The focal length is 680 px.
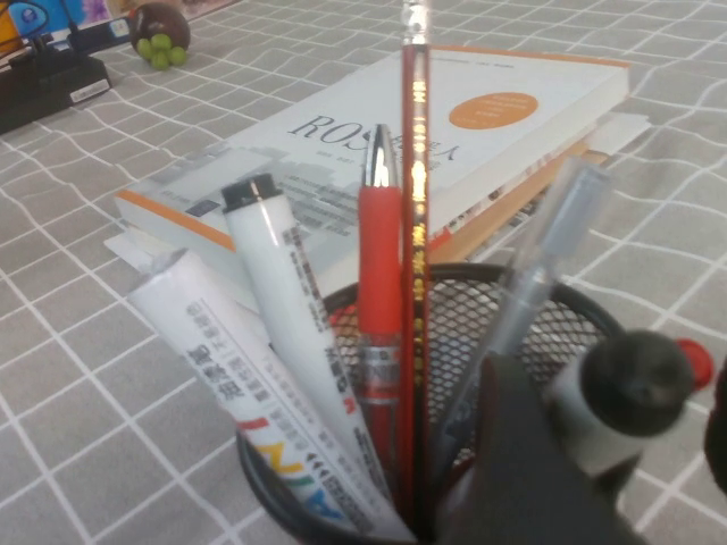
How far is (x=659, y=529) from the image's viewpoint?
0.22 meters

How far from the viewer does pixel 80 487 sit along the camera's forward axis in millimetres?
279

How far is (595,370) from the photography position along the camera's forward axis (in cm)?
10.1

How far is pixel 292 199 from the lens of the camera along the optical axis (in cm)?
35.7

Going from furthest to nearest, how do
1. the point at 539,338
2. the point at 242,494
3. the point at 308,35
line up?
1. the point at 308,35
2. the point at 242,494
3. the point at 539,338

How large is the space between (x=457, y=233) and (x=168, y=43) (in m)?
0.50

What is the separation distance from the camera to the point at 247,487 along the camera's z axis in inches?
10.30

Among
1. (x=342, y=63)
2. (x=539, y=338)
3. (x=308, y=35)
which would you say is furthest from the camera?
(x=308, y=35)

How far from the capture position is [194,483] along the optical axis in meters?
0.27

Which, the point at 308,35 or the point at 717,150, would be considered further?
the point at 308,35

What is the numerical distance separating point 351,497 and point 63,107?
0.66 metres

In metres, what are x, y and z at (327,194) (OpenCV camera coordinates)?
(-0.014, -0.044, 0.355)

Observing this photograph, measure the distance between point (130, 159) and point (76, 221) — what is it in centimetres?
9.7

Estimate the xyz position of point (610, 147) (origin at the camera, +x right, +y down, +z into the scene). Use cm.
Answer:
(15.5, -8.1, 41.8)

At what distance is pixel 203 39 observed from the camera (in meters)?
0.82

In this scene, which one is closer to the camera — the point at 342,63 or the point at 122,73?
the point at 342,63

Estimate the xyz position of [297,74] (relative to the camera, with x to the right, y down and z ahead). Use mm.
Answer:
(-54, -196, 653)

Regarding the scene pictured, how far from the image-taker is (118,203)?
414 millimetres

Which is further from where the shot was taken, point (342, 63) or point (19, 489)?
point (342, 63)

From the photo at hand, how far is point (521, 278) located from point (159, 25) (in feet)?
2.18

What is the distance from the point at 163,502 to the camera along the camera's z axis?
26.4 cm

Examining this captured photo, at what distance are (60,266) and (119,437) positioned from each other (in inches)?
6.92

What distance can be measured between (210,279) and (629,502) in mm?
169
